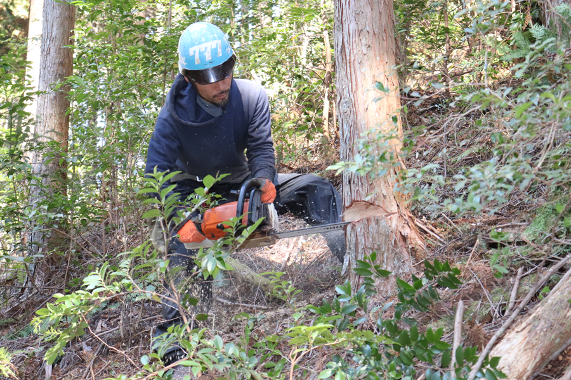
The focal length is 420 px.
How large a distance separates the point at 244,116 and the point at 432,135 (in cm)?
198

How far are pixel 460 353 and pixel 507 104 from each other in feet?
3.54

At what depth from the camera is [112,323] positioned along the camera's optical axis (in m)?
4.62

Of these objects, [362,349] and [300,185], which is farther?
[300,185]

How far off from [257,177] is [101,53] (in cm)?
288

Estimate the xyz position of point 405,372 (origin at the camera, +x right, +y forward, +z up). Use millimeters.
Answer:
(547, 1929, -837)

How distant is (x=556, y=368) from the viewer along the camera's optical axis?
205 centimetres

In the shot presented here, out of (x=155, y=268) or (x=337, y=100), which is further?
(x=337, y=100)

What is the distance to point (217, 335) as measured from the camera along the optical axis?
199 centimetres

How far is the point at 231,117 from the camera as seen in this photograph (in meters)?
4.02

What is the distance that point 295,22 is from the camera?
607 cm

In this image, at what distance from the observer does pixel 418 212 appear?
3.60 meters

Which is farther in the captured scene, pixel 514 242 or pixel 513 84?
pixel 513 84

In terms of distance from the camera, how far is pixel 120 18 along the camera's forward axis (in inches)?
201

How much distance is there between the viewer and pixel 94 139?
4902 mm

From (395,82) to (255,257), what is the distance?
2.83 metres

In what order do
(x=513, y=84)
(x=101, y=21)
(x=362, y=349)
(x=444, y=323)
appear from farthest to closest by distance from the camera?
(x=101, y=21) → (x=513, y=84) → (x=444, y=323) → (x=362, y=349)

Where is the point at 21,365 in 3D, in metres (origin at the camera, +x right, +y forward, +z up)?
(-2.60, 4.16, -1.73)

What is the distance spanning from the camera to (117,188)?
469 cm

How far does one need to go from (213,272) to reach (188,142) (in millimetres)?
2210

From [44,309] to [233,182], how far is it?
239cm

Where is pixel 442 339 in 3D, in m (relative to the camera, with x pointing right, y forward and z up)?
(0.95, 2.54, -0.91)

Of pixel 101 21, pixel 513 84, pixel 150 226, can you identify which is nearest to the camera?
pixel 150 226
